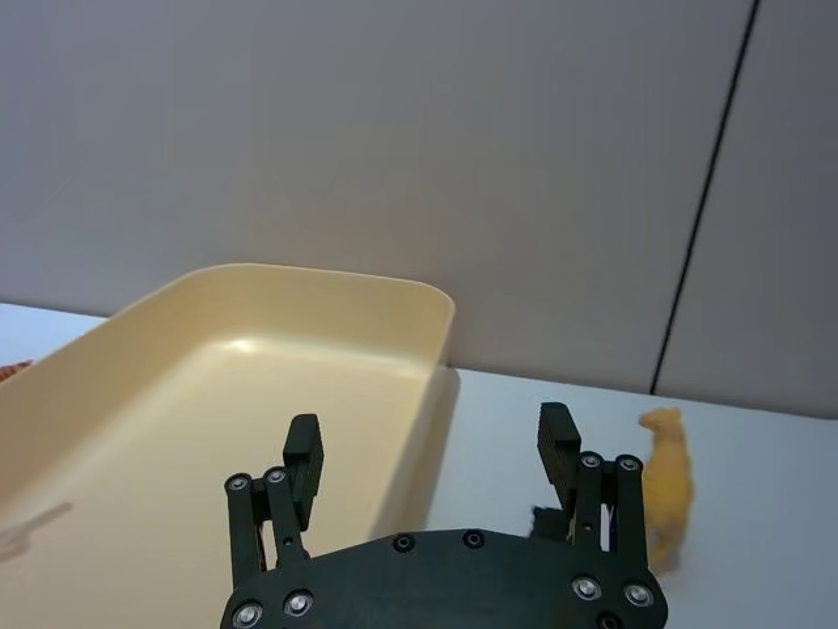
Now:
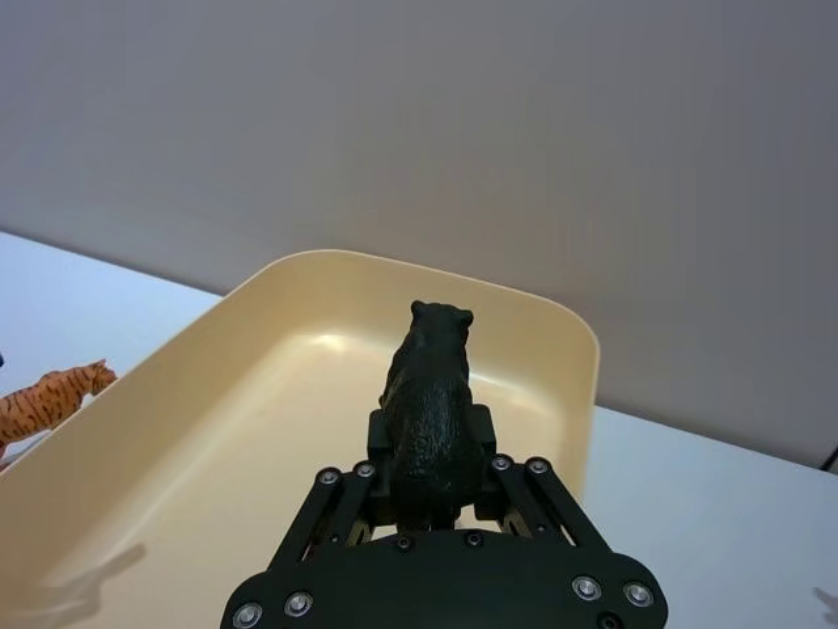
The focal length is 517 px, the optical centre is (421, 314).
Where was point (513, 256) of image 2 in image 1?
[387, 252]
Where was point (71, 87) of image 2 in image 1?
out of view
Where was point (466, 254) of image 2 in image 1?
[350, 256]
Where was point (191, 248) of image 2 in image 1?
[114, 281]
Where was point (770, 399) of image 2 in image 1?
[599, 345]
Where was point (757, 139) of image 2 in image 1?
[539, 141]
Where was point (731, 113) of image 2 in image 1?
[518, 124]
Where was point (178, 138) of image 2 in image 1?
[101, 182]
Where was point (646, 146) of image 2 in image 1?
[467, 153]
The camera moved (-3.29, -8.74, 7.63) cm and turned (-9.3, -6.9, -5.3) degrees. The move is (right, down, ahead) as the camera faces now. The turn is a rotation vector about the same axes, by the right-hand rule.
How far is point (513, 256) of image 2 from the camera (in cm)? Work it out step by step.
In image 1: (387, 252)
Lens distortion: small
Without the rotation = (387, 252) rotated by (9.3, 6.9, 5.3) degrees = (459, 164)
Shift in y = 164 - 256 = -92 px
Pixels from centre = 164 - 314 = -150 px
Depth = (focal length * move down - pixels from centre * move ahead) / shift = (517 * (-8.74) - (-150) * 7.63) / (-92) = (-4518.58 - (-1144.5)) / (-92) = -3374.08 / (-92) = 36.7 cm
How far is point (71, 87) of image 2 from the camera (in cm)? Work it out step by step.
In image 1: out of view, so can't triangulate
Depth ≈ 41.9 cm
